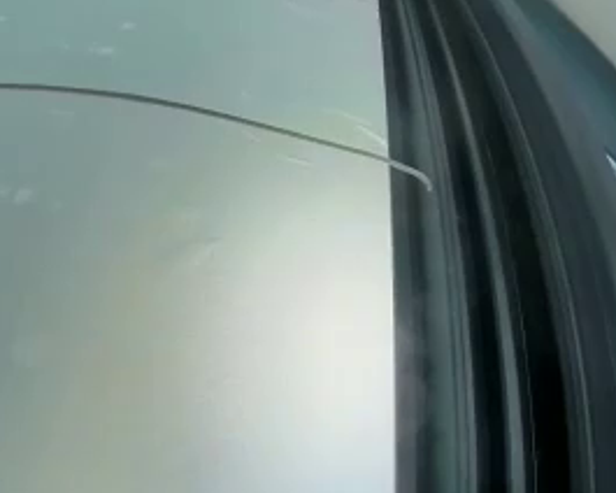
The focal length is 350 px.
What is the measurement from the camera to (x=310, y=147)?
0.767 feet

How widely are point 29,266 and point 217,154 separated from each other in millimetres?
112

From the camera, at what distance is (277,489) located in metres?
0.123

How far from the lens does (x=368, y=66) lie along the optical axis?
1.036 ft

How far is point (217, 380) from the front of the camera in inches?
5.56

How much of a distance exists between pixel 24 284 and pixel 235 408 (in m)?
0.109

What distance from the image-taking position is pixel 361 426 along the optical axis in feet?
0.491

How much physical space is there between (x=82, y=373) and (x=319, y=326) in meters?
0.109

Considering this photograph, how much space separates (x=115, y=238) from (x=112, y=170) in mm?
41

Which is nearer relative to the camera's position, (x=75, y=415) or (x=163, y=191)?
(x=75, y=415)

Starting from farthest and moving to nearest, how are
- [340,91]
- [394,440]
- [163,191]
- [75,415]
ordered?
[340,91]
[163,191]
[394,440]
[75,415]

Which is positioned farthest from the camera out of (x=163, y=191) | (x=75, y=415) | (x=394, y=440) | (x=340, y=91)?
(x=340, y=91)

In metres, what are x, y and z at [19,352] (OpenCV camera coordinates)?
(-0.120, 0.034, 0.121)

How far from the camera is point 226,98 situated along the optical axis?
0.763ft

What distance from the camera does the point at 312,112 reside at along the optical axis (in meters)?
0.253

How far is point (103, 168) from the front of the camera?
0.584 feet

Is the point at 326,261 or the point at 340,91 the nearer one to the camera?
the point at 326,261

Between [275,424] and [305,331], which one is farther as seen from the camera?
[305,331]

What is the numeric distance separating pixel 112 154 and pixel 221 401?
141 mm

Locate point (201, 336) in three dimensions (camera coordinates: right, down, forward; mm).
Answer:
(-48, 37, 149)

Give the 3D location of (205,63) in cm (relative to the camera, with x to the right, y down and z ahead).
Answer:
(-7.0, -12.8, 24.5)

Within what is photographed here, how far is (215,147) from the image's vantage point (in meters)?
0.208
